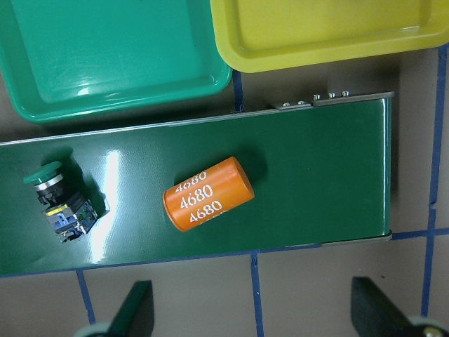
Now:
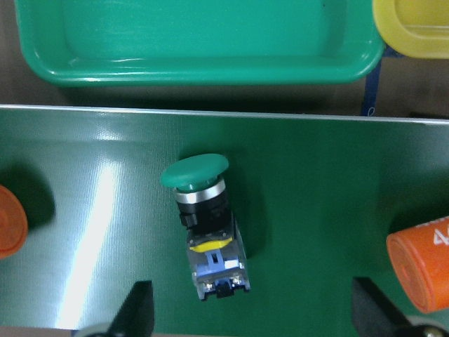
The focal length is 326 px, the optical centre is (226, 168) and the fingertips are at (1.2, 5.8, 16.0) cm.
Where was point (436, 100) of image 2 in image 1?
[283, 93]
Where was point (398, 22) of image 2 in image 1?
[234, 53]
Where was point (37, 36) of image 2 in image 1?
[21, 96]
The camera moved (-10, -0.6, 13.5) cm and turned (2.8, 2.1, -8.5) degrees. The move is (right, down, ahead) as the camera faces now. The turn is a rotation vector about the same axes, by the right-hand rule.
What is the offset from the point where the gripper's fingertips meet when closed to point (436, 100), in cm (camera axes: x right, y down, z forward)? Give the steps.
Match in image 1: (283, 93)
Lens distortion: small
With the camera's turn undone = (283, 93) rotated by (-2.8, -2.1, 8.5) degrees = (279, 118)
Disparity in x = 279 - 436 = -157 px
Pixels from centre = 279 - 226 = 53 px
Depth = (focal length * move right - pixels from centre * move ahead) / disparity = (326 * (-10) - 53 * 13.5) / (-157) = (-3260 - 715.5) / (-157) = -3975.5 / (-157) = 25.3 cm
Right of the camera ~ 16.4 cm
Down from the camera ~ -5.4 cm
From the fingertips = (right, down, depth) - fingertips = (16.4, -5.4, 25.3) - (1.2, 5.8, 16.0) = (15.2, -11.2, 9.3) cm
Between the fingers? no
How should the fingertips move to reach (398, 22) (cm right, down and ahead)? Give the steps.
Match in image 1: (234, 53)
Lens distortion: small
With the camera's turn undone = (234, 53) rotated by (-2.8, -2.1, 8.5) degrees = (238, 72)
Disparity in x = 238 - 398 = -160 px
Pixels from centre = 238 - 226 = 12 px
Depth = (focal length * move right - pixels from centre * move ahead) / disparity = (326 * (-10) - 12 * 13.5) / (-160) = (-3260 - 162) / (-160) = -3422 / (-160) = 21.4 cm
Right of the camera = (x - centre x) * depth / focal length = (398 - 226) * 21.4 / 326 = 11.3 cm
Down from the camera = (y - centre y) * depth / focal length = (22 - 168) * 21.4 / 326 = -9.6 cm
From the fingertips = (right, down, depth) - fingertips = (11.3, -9.6, 21.4) - (1.2, 5.8, 16.0) = (10.1, -15.4, 5.4) cm
Between the fingers? no
